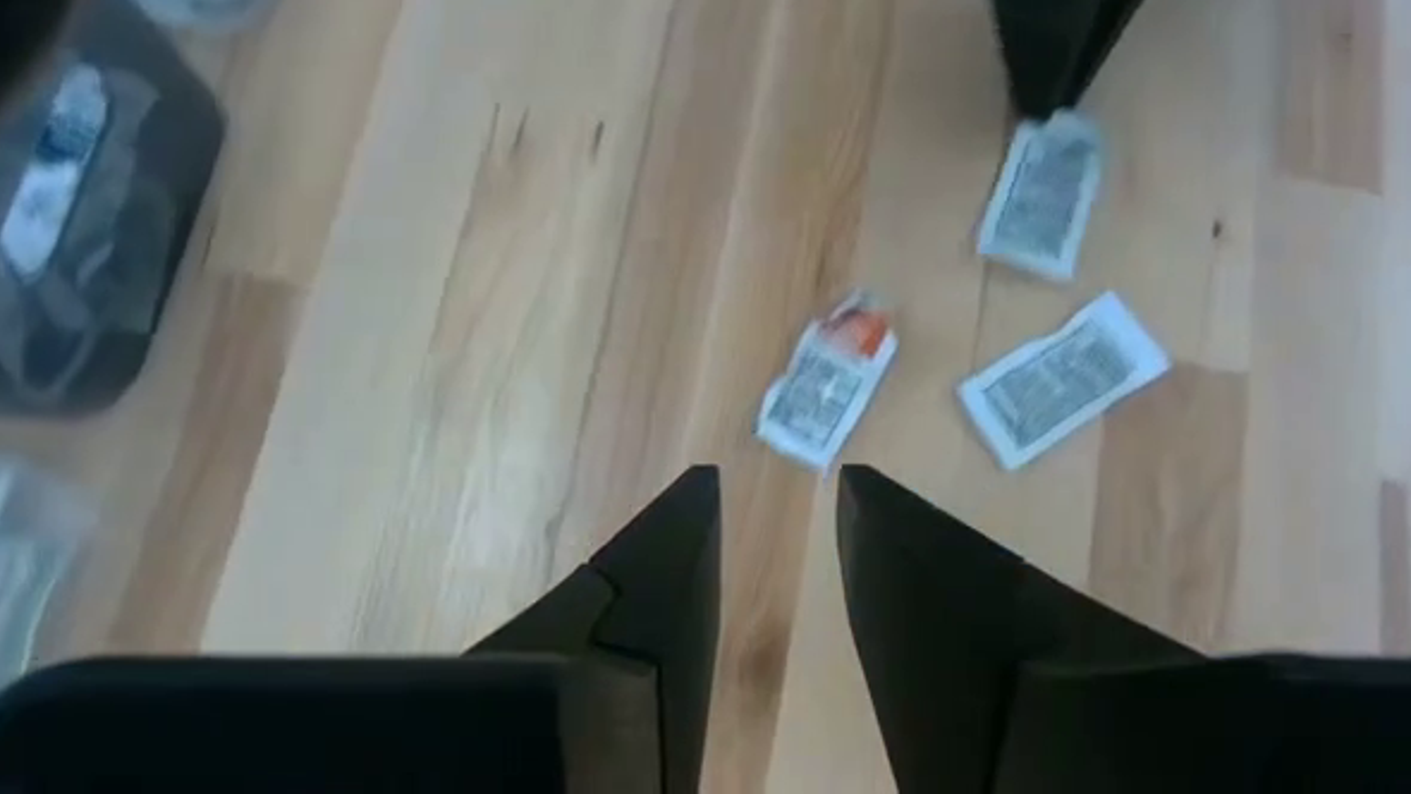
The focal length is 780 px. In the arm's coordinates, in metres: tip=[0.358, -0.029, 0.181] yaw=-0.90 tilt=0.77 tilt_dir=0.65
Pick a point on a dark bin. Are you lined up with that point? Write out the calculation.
Dark bin: at (51, 199)
Spot straight below the gripper: (742, 618)
Gap right in the image ~ -0.190 m
Gap up in the image ~ 0.103 m
Image right, in the arm's axes = (cos(yaw), sin(yaw)) = (cos(-0.90), sin(-0.90)) = (0.622, -0.783)
Image up, in the arm's axes = (-sin(yaw), cos(yaw)) = (0.783, 0.622)
Move = gap right * image right + gap up * image up = -0.190 * (0.622, -0.783) + 0.103 * (0.783, 0.622) = (-0.038, 0.213) m
New position = tip + move = (0.358, -0.029) + (-0.038, 0.213) = (0.320, 0.184) m
Distance to move = sqrt((-0.038)**2 + 0.213**2) = 0.216 m
Lined up (within 0.02 m)? 0.216 >= 0.02, so no
